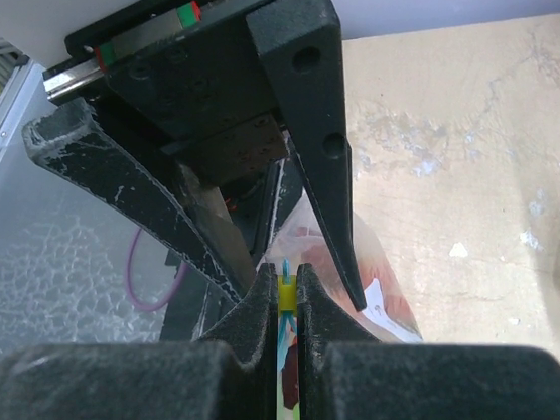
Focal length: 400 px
**Tell me how far it is between the spot at pixel <155, 165> and the spot at pixel <139, 371>. (Unit: cm)**
10.2

**For the log: distance between the spot at pixel <141, 213> and the spot at pixel <465, 29> (cm)?**
57.1

**For this image, is the camera closer to the spot at pixel <141, 213> or not, when compared with the spot at pixel <465, 29>? (yes/no)**
yes

**Compute the norm of the vector from the spot at pixel <466, 68> to the spot at pixel <31, 237>. (Unit: cm)**
65.2

**Give me the range from the camera to the spot at pixel <466, 68>. (Unit: cm)**
51.3

